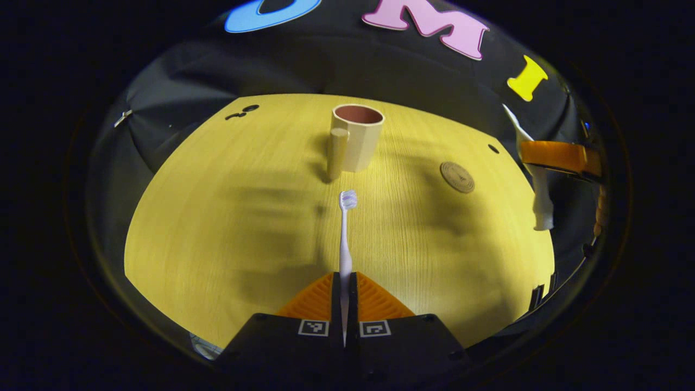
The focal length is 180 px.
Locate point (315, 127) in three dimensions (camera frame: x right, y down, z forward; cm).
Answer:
(-7.2, -18.6, 35.9)

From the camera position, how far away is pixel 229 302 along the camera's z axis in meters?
0.137

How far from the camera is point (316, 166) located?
28.3cm

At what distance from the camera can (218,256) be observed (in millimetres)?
169

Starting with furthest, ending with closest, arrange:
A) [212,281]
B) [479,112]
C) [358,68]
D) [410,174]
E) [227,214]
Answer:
1. [479,112]
2. [358,68]
3. [410,174]
4. [227,214]
5. [212,281]

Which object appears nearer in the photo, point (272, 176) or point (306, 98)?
point (272, 176)

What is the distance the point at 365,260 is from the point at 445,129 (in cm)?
52.1

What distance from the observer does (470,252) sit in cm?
21.8

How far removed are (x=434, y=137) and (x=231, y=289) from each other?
0.560 metres

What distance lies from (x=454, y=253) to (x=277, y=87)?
2.290ft

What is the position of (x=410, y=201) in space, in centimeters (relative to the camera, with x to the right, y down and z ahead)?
(10.0, 0.4, 26.3)

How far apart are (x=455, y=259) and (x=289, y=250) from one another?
0.235 metres

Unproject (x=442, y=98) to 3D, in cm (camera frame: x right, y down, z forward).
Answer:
(32.0, -38.9, 42.6)

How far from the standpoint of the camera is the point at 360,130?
0.703 ft

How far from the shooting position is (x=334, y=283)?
0.112 m

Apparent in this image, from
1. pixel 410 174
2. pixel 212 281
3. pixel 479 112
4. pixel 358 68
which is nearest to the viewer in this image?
pixel 212 281

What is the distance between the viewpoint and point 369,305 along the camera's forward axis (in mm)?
84

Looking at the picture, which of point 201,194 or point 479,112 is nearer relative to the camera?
point 201,194

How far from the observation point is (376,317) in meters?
0.071

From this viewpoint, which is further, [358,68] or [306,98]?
[306,98]

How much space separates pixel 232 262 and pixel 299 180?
0.169 metres

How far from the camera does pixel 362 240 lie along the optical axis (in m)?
0.215

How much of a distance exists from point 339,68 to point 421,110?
0.331 metres
